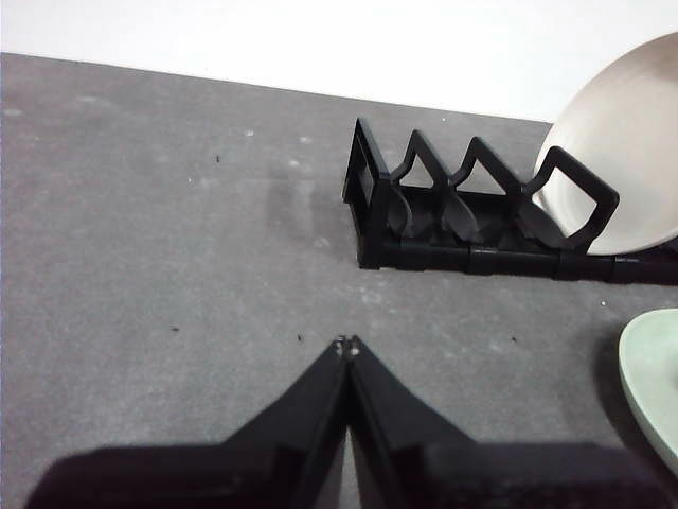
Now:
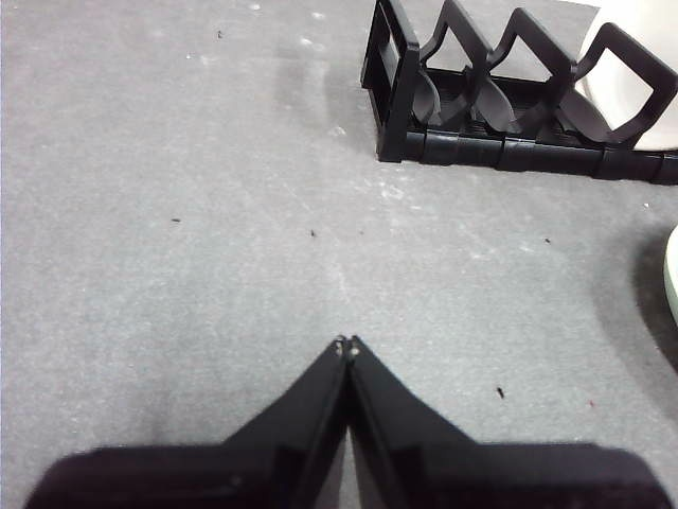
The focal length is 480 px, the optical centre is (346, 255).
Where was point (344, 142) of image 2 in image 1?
[328, 252]
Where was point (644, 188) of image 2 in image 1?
[601, 288]
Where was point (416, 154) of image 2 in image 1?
[393, 261]
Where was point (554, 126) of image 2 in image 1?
[515, 234]
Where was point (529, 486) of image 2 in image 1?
on the gripper
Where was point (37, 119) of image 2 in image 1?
[53, 239]
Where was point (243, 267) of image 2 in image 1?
[235, 372]
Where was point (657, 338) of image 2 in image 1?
[619, 430]
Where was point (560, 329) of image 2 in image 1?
[529, 424]
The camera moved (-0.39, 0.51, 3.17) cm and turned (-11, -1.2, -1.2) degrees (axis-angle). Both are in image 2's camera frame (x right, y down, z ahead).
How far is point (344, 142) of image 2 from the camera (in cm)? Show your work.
In image 1: (328, 252)
Lens distortion: small
Without the rotation = (328, 252) rotated by (11, 1.2, 1.2) degrees = (339, 158)
Disparity in y = 158 − 142 = 16 px
Pixels from centre = 158 − 255 = -97 px
Depth = (focal length × move down − pixels from centre × move ahead) ÷ disparity = (480 × 0.51 − (-97) × 3.17) ÷ 16 = (244.8 − (-307.49)) ÷ 16 = 552.29 ÷ 16 = 34.5 cm
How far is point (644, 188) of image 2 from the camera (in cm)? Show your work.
In image 1: (601, 288)
Lens distortion: small
Without the rotation = (601, 288) rotated by (11, 1.2, 1.2) degrees = (615, 201)
Disparity in x = 615 − 644 = -29 px
Pixels from centre = 615 − 346 = 269 px
Depth = (focal length × move right − pixels from centre × move ahead) ÷ disparity = (480 × (-0.39) − 269 × 3.17) ÷ (-29) = (-187.2 − 852.73) ÷ (-29) = -1039.93 ÷ (-29) = 35.9 cm
